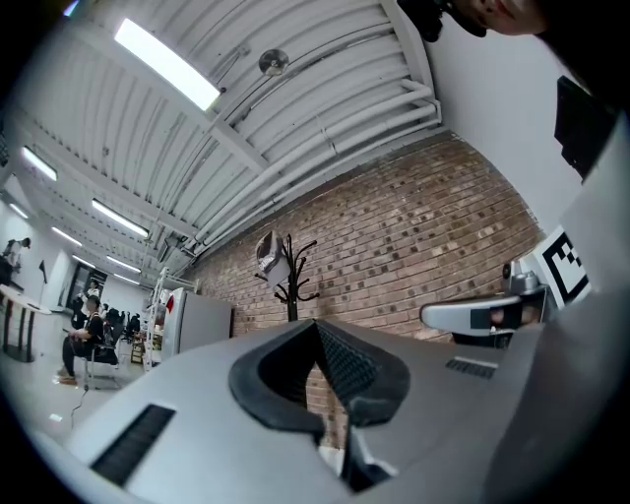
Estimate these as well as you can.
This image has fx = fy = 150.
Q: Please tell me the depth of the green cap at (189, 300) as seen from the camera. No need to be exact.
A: no green cap visible
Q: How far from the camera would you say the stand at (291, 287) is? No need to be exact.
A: 75cm
